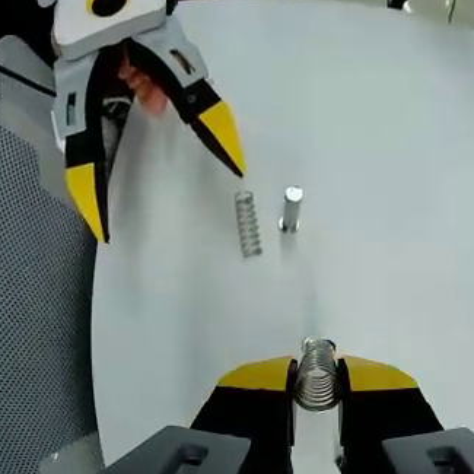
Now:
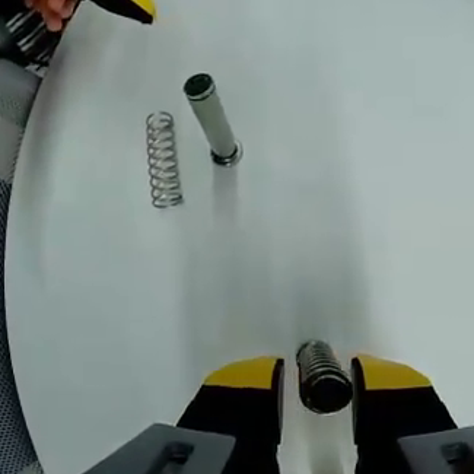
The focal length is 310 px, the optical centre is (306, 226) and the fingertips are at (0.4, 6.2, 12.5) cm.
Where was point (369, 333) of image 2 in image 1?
[372, 348]
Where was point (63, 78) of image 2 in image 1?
[148, 146]
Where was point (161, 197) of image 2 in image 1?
[247, 249]
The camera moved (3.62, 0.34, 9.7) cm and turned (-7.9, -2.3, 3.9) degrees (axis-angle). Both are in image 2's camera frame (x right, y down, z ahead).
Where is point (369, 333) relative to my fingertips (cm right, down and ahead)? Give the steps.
In image 1: (372, 348)
Lens distortion: too large to triangulate
Estimated depth ≈ 13.5 cm
Right of the camera ≈ 2.9 cm
Down from the camera ≈ 5.0 cm
Offset = (right, down, depth) - fingertips = (2.9, 5.0, 13.5) - (0.4, 6.2, 12.5) = (2.5, -1.2, 1.0) cm
Between the fingers? maybe
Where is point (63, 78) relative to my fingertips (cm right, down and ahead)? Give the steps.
In image 1: (148, 146)
Lens distortion: too large to triangulate
Estimated depth ≈ 16.6 cm
Right of the camera ≈ -19.2 cm
Down from the camera ≈ -11.7 cm
Offset = (right, down, depth) - fingertips = (-19.2, -11.7, 16.6) - (0.4, 6.2, 12.5) = (-19.6, -17.9, 4.1) cm
Between the fingers? no
